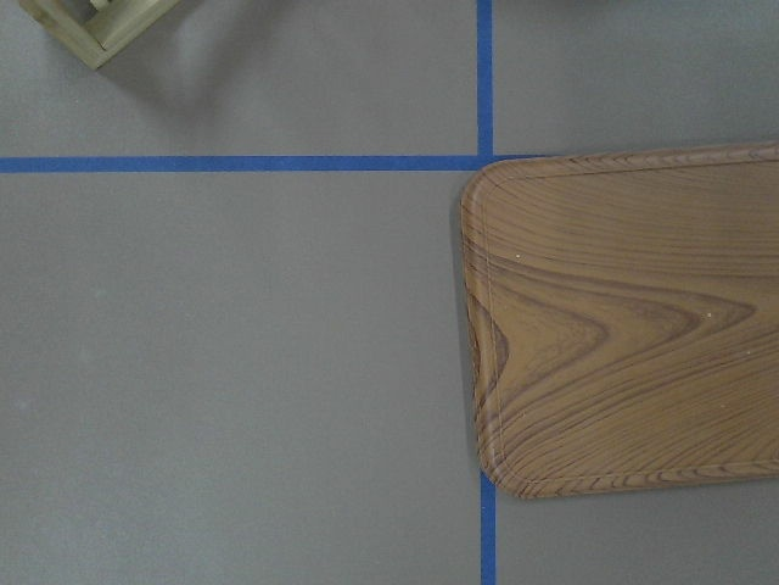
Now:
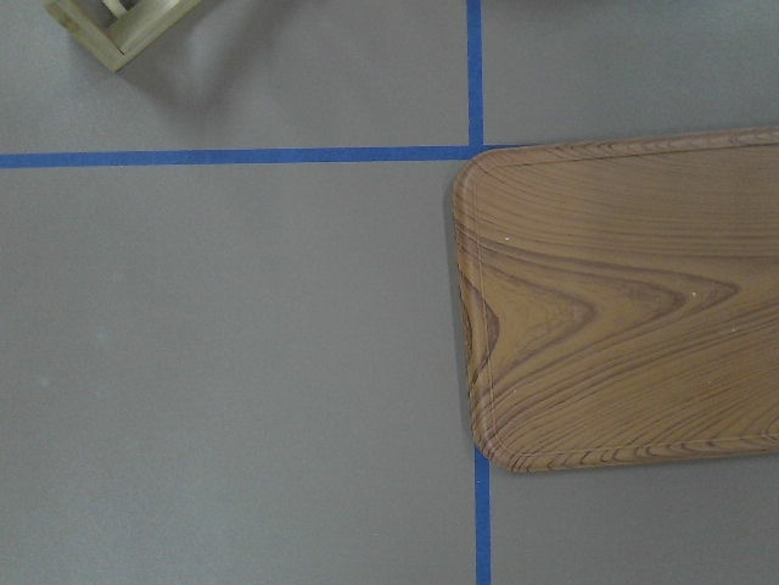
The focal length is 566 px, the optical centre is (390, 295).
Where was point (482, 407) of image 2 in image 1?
[490, 432]
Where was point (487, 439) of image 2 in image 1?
[495, 465]
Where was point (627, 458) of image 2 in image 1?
[638, 484]
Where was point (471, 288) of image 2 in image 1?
[479, 307]
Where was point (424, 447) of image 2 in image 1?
[428, 473]
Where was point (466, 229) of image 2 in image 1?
[475, 245]
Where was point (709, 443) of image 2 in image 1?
[720, 468]
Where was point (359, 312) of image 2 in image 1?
[361, 331]
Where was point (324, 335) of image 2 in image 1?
[324, 356]
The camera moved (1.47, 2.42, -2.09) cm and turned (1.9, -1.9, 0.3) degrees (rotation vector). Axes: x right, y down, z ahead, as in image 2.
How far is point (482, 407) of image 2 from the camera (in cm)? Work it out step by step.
In image 1: (490, 432)
Lens distortion: small
Corrected for the turn = (490, 432) rotated by (-1.9, 1.9, -0.3) degrees = (511, 452)
Shift in y = 452 - 407 = 45 px
Pixels from centre = 452 - 295 = 157 px
Depth = (focal length × move down - pixels from centre × move ahead) / shift = (566 × 2.42 - 157 × (-2.09)) / 45 = (1369.72 - (-328.13)) / 45 = 1697.85 / 45 = 37.7 cm
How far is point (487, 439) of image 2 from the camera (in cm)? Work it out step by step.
In image 1: (495, 465)
Lens distortion: small
Corrected for the turn = (495, 465) rotated by (-1.9, 1.9, -0.3) degrees = (517, 486)
Shift in y = 486 - 439 = 47 px
Pixels from centre = 486 - 295 = 191 px
Depth = (focal length × move down - pixels from centre × move ahead) / shift = (566 × 2.42 - 191 × (-2.09)) / 47 = (1369.72 - (-399.19)) / 47 = 1768.91 / 47 = 37.6 cm
